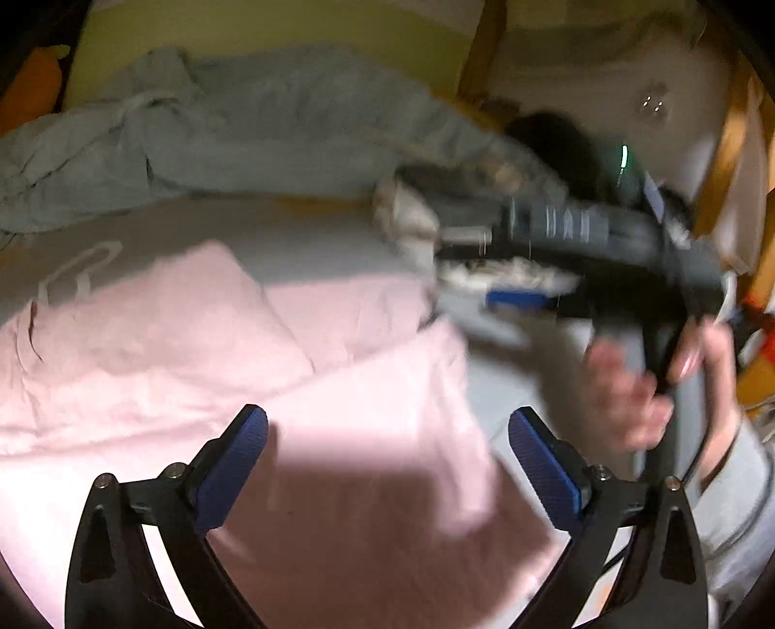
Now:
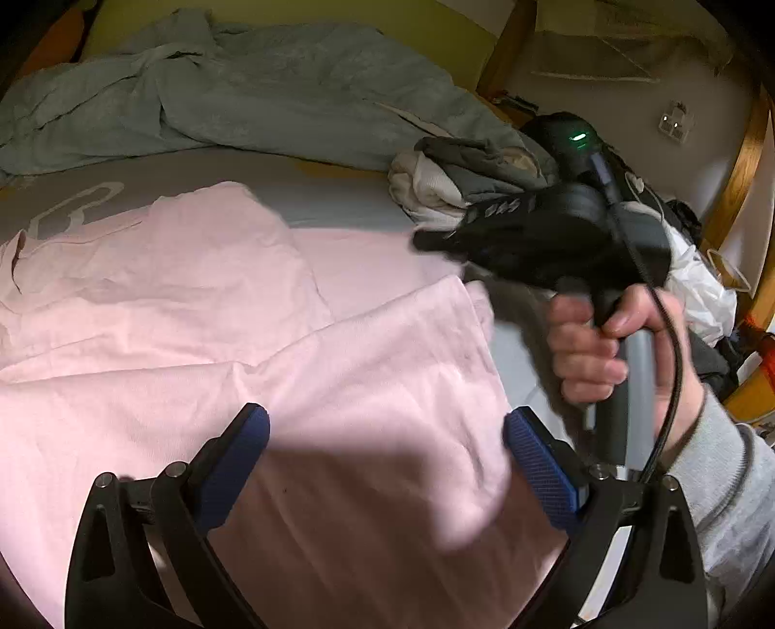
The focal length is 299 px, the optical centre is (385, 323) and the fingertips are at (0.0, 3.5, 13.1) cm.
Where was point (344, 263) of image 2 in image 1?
[323, 316]
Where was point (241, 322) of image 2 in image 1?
[239, 380]
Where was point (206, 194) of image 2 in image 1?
[196, 255]
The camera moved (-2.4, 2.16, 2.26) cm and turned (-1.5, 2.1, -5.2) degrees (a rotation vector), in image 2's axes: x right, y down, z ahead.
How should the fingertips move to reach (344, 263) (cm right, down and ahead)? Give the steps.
Match in image 1: (323, 316)
Lens distortion: small
Corrected for the turn = (323, 316) rotated by (1.5, -2.1, 5.2) degrees = (313, 302)
Parallax in y = 302 - 263 = 39 px
Pixels from centre = 302 - 323 = -21 px
Depth = (focal length * move down - pixels from centre * move ahead) / parallax = (299 * 2.16 - (-21) * 2.26) / 39 = (645.84 - (-47.46)) / 39 = 693.3 / 39 = 17.8 cm
Right of the camera = (x - centre x) * depth / focal length = (344 - 385) * 17.8 / 299 = -2.4 cm
Down from the camera = (y - centre y) * depth / focal length = (263 - 323) * 17.8 / 299 = -3.6 cm
From the fingertips = (right, down, depth) - fingertips = (-2.4, -3.6, 17.8) - (0.0, 3.5, 13.1) = (-2.4, -7.1, 4.7) cm
Would the fingertips close on that exact spot? no
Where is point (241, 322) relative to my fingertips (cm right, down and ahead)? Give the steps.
Match in image 1: (239, 380)
Lens distortion: too large to triangulate
Estimated depth ≈ 13.4 cm
Right of the camera ≈ -7.0 cm
Down from the camera ≈ 0.0 cm
From the fingertips = (right, down, depth) - fingertips = (-7.0, 0.0, 13.4) - (0.0, 3.5, 13.1) = (-7.0, -3.5, 0.3) cm
Would the fingertips close on that exact spot? no
